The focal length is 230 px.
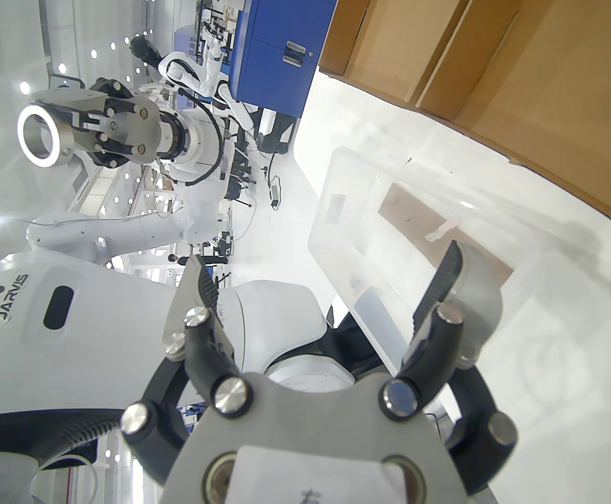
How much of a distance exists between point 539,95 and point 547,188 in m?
0.094

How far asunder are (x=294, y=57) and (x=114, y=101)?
124.9cm

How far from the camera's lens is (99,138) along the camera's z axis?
7.99 inches

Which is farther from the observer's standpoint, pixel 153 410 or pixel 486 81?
pixel 486 81

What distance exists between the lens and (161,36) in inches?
176.58

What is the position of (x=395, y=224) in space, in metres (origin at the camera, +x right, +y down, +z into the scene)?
(0.136, -0.024, 0.380)

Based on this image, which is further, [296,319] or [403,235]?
[296,319]

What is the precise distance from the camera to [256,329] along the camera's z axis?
1.424 ft

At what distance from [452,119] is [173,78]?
6.954 feet

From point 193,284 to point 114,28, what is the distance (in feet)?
21.789

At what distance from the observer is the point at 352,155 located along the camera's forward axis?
374mm

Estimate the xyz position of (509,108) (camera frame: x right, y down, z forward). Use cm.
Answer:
(21.1, -14.0, 24.0)

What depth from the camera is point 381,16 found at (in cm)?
41.4

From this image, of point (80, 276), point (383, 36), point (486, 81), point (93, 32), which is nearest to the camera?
point (486, 81)

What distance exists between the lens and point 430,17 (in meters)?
0.327

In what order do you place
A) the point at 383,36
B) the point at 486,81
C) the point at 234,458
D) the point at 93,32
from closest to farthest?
1. the point at 234,458
2. the point at 486,81
3. the point at 383,36
4. the point at 93,32

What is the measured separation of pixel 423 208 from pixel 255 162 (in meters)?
3.034

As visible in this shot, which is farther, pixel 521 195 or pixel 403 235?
pixel 403 235

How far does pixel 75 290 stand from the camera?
0.998ft

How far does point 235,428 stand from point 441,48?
0.356m

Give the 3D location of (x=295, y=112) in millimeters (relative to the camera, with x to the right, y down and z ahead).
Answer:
(-101, -733, 1325)

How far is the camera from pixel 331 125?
551mm

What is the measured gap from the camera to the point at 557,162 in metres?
0.205
